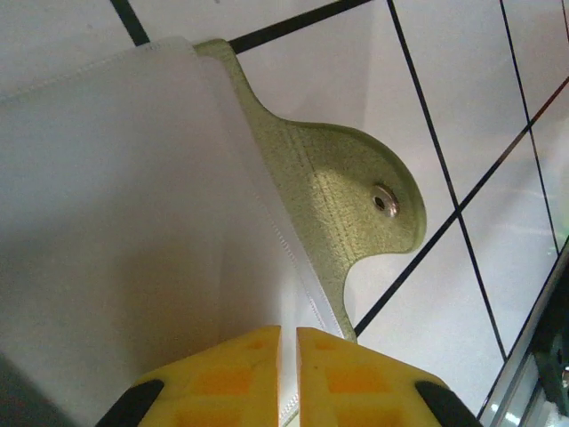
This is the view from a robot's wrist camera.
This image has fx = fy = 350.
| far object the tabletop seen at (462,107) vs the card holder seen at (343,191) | The tabletop |
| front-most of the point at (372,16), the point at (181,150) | The point at (181,150) |
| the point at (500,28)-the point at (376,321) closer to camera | The point at (376,321) |
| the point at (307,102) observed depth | 11.1 centimetres |
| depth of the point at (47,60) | 7.1 centimetres |
